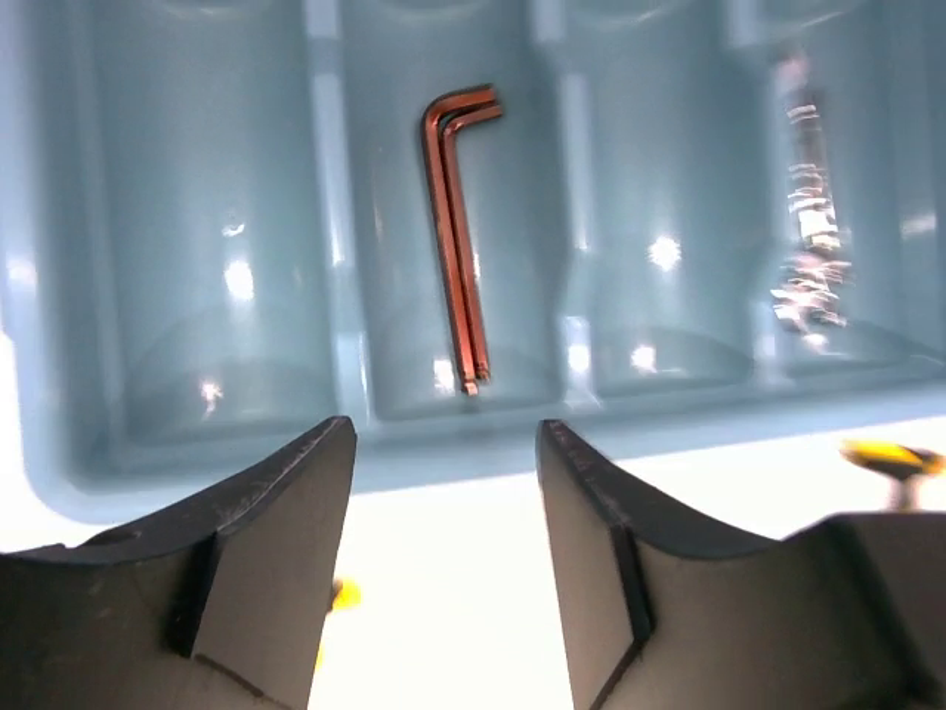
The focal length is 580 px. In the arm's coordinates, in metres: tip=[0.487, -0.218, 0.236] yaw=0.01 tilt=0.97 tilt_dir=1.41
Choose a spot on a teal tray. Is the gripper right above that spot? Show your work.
Teal tray: pixel (150, 471)
Going straight down, the gripper lands at: (376, 413)
Offset right in the image: about -0.107 m
Offset up in the image: about -0.025 m
Image right, in the arm's axes = (cos(yaw), sin(yaw)) = (cos(0.01), sin(0.01)) = (1.000, 0.010)
Image up, in the arm's axes = (-sin(yaw), cos(yaw)) = (-0.010, 1.000)
Move = offset right * image right + offset up * image up = -0.107 * (1.000, 0.010) + (-0.025) * (-0.010, 1.000) = (-0.107, -0.026) m
New position = tip + move = (0.487, -0.218) + (-0.107, -0.026) = (0.380, -0.244) m
Distance to move = sqrt((-0.107)^2 + (-0.026)^2) = 0.110 m
Lined up (within 0.02 m)? 0.110 >= 0.02, so no
